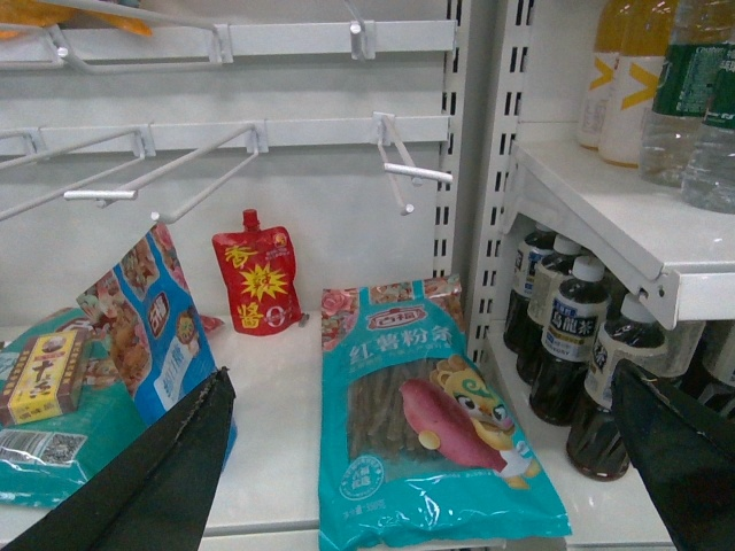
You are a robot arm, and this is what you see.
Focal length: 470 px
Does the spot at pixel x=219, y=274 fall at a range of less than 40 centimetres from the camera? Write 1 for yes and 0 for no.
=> 0
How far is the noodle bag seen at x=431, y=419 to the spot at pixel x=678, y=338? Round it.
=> 27 centimetres
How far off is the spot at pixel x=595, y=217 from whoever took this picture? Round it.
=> 37 centimetres
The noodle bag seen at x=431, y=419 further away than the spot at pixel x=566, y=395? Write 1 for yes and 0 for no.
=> 0
